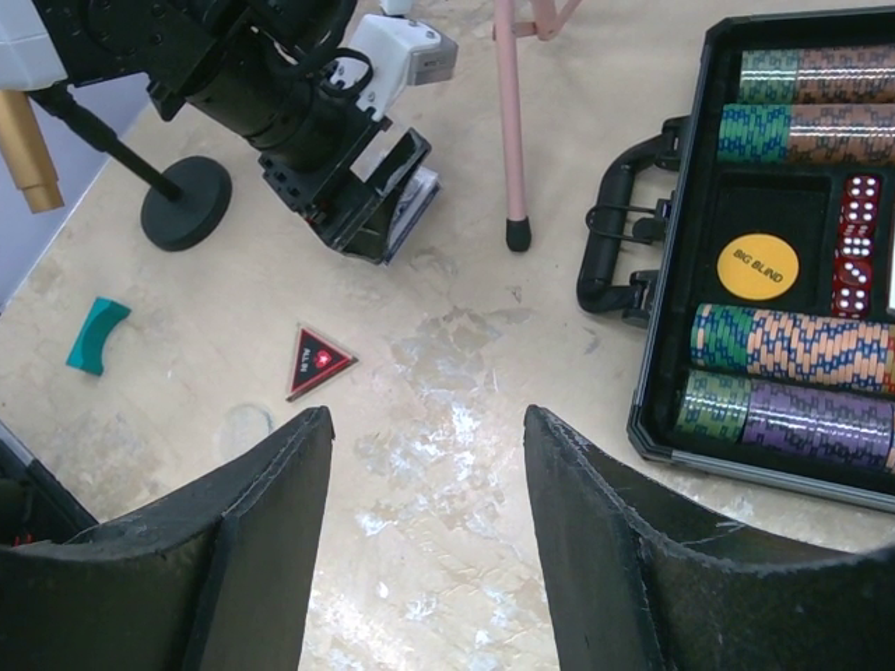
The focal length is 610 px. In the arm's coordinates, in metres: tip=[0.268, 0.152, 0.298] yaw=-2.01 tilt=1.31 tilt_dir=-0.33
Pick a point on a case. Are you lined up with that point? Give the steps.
Case: at (733, 201)
Going straight down, the gripper lands at: (588, 576)
Gap right in the picture: about 0.132 m
Gap up in the picture: about 0.237 m
Picture right, in the arm's axes = (cos(yaw), sin(yaw)) = (cos(-2.01), sin(-2.01)) = (-0.425, -0.905)
Picture up, in the arm's axes = (-sin(yaw), cos(yaw)) = (0.905, -0.425)
Move = gap right * picture right + gap up * picture up = 0.132 * (-0.425, -0.905) + 0.237 * (0.905, -0.425) = (0.158, -0.220) m
Target = tip + move = (0.268, 0.152) + (0.158, -0.220) = (0.426, -0.068) m
Length of the move = sqrt(0.158^2 + (-0.220)^2) = 0.271 m
Lined up (within 0.02 m)? 0.271 >= 0.02, so no
